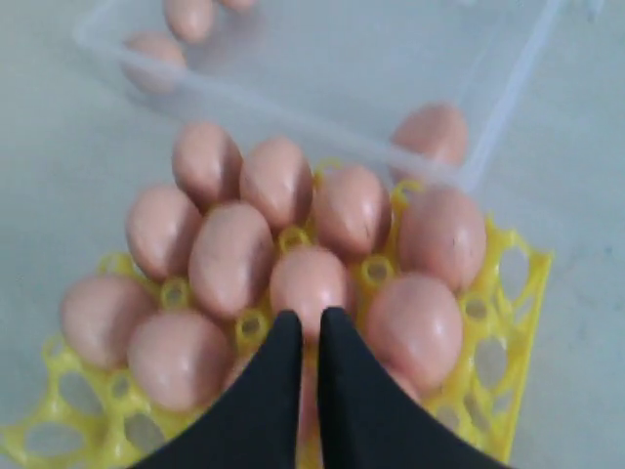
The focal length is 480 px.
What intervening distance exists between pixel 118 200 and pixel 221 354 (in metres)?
0.182

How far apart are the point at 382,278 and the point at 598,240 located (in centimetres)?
14.1

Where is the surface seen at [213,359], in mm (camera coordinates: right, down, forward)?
(-46, 68, 226)

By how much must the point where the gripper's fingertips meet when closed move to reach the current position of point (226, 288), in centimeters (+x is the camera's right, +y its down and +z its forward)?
(-4.1, 0.5, 11.7)

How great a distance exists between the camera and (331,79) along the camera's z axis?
1.275 ft

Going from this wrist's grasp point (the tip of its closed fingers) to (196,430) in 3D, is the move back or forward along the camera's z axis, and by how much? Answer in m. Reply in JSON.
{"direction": "back", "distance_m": 0.051}

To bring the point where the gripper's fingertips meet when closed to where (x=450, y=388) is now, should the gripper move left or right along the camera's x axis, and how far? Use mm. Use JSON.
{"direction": "right", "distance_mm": 65}

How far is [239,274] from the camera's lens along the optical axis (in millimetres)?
237

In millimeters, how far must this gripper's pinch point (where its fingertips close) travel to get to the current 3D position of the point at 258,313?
125

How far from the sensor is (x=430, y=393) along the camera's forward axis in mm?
219

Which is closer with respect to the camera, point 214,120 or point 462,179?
point 462,179

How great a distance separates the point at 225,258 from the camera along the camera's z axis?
9.29 inches

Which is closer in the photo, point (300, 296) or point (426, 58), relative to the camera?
point (300, 296)

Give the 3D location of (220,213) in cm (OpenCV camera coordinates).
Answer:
(-4.7, 0.0, 25.0)

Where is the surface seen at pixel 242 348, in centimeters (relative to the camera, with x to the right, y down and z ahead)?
(-3.3, 6.6, 23.6)

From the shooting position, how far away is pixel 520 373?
8.80 inches

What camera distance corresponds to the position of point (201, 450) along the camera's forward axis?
64 millimetres

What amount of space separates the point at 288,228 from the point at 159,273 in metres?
0.075

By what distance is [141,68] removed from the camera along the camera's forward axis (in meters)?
0.357

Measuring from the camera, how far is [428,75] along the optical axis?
37.3 cm

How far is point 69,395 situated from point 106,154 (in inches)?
7.37

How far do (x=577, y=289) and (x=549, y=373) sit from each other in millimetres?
52

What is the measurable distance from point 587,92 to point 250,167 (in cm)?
24.7

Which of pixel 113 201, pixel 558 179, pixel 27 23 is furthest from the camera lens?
pixel 27 23

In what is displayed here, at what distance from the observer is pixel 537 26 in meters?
0.381

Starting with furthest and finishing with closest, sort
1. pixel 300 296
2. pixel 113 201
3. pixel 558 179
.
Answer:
pixel 113 201, pixel 558 179, pixel 300 296
